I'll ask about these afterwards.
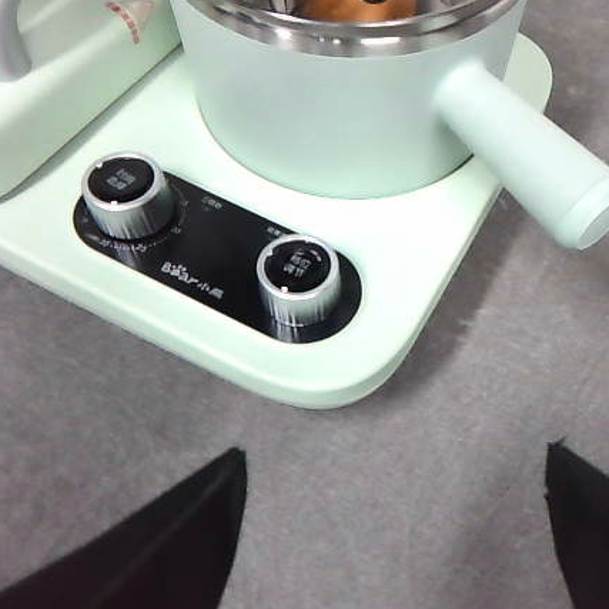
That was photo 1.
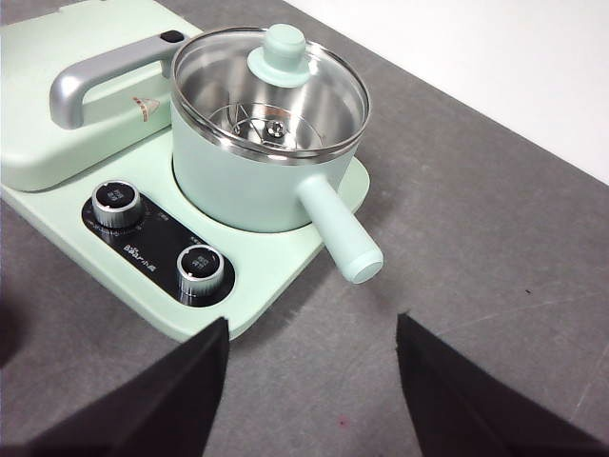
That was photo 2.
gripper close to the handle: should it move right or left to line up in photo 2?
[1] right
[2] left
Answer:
2
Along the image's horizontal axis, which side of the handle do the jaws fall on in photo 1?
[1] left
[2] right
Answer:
1
